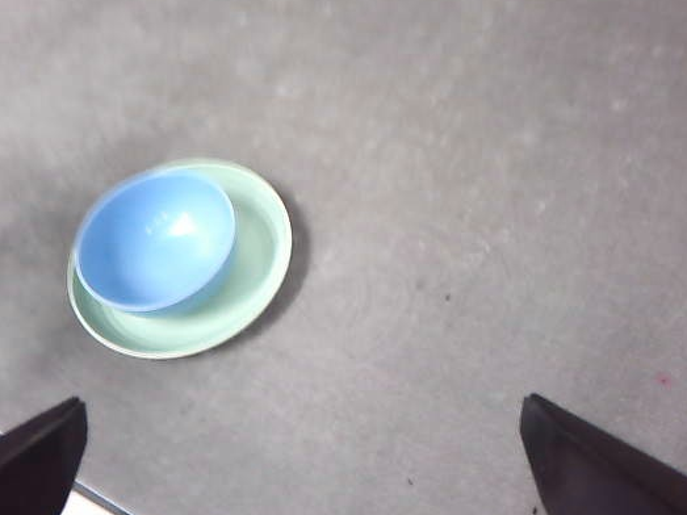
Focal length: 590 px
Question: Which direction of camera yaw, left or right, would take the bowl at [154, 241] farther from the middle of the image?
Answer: Right.

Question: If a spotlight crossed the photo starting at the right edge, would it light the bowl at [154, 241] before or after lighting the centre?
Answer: After.

